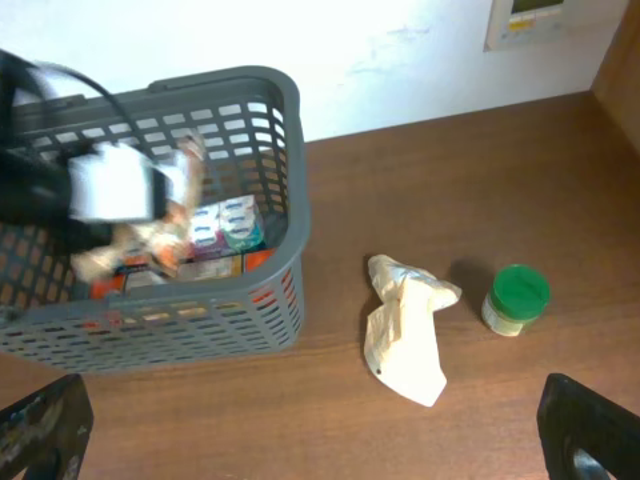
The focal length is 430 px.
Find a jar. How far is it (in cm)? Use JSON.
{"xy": [519, 294], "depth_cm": 52.4}
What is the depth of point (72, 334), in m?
0.411
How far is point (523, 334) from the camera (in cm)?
58.0
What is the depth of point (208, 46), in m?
0.652
